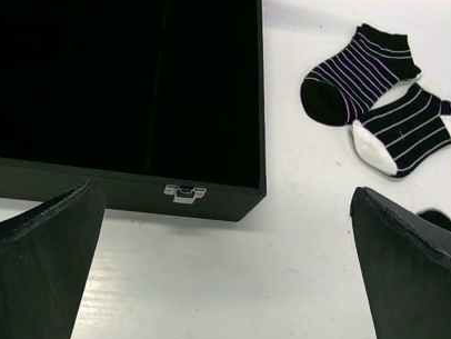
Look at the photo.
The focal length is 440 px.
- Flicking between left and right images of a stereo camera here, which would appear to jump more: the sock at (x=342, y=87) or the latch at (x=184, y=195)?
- the latch
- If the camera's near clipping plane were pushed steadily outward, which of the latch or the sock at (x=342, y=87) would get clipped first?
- the latch
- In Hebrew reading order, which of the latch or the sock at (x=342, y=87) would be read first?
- the sock
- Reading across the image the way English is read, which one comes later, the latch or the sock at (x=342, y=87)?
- the sock
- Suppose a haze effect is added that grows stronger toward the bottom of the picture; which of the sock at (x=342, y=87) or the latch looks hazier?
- the latch
